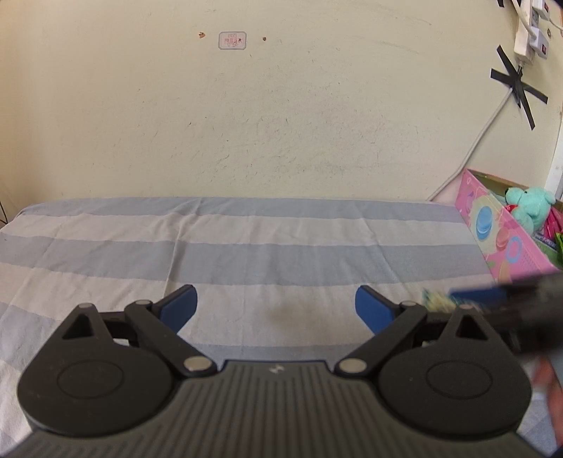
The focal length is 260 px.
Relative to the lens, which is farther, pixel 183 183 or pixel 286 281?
pixel 183 183

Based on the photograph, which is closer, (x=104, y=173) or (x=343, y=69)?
(x=343, y=69)

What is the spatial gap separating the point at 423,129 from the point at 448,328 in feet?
1.161

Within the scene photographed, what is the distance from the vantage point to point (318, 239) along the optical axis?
28.1 centimetres

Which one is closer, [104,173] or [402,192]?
[104,173]

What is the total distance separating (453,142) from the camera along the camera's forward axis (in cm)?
34.0

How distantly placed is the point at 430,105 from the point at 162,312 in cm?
40.6

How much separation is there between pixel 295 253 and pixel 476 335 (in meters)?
0.198

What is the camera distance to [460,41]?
0.246m

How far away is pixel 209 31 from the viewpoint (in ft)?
0.801

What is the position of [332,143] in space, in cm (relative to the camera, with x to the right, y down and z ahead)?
(7.6, -11.5, 33.8)

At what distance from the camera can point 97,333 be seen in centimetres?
6.6

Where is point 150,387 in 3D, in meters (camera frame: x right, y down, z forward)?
(-0.030, 0.038, 0.050)

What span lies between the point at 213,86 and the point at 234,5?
0.111m

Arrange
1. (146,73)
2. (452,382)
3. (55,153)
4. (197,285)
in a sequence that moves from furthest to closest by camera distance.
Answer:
(55,153), (146,73), (197,285), (452,382)

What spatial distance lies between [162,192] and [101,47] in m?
0.237

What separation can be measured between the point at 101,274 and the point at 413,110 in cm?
43.4

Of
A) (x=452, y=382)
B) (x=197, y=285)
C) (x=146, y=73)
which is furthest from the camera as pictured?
(x=146, y=73)

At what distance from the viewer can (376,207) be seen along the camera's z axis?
35.4cm

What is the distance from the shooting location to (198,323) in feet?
0.597

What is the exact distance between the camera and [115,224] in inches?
11.27

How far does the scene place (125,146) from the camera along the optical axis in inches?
12.31

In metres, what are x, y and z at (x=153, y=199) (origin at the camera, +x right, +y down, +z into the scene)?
(-0.175, -0.043, 0.348)
